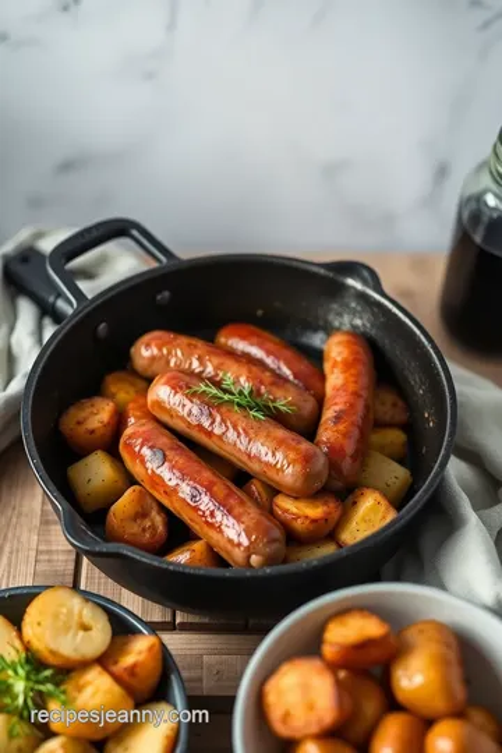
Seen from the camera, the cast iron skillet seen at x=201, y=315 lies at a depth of 99.7 cm.
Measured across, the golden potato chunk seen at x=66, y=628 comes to 4.6 cm.
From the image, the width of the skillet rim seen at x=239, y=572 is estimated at 23.7 cm.
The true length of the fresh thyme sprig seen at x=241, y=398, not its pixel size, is 6.3 cm.
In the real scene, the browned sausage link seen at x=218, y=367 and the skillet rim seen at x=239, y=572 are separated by 16.8 cm, point to point.
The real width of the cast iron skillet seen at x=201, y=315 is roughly 23.2 cm.
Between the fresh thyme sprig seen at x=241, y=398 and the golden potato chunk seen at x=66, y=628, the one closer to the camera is the golden potato chunk.
